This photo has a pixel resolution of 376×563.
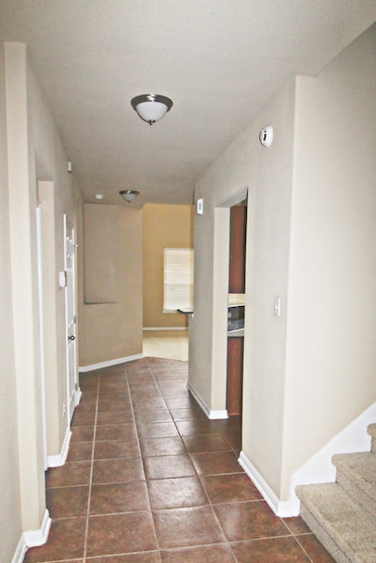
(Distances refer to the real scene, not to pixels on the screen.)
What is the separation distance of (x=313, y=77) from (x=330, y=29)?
0.49m

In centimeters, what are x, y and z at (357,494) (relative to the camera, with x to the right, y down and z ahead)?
(98, 124, 240)

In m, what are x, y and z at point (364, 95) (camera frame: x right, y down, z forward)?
(1.02, -1.06, 2.64)

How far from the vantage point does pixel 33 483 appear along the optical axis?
7.27ft

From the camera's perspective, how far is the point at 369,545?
79.2 inches

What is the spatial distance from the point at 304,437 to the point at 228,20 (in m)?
2.25

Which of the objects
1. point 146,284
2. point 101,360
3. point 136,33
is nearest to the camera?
point 136,33

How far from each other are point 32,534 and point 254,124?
9.78 feet

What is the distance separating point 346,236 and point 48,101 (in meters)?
2.06

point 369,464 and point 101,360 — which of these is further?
point 101,360

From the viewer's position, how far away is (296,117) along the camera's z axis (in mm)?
2516

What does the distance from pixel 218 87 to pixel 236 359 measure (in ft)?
8.91

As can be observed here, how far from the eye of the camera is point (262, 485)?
2.88m

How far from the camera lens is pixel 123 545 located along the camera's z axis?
2282 mm

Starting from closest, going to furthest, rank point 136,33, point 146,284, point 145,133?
point 136,33 < point 145,133 < point 146,284

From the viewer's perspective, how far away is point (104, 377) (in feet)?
20.3

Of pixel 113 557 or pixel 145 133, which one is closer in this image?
pixel 113 557

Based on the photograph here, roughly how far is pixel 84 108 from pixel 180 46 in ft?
3.45

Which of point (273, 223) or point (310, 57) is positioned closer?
point (310, 57)

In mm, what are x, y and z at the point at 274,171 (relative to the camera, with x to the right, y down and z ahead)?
(544, -684, 2825)

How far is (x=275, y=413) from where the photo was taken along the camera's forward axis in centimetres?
271

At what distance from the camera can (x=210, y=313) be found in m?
4.49

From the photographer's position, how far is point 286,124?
2.64m
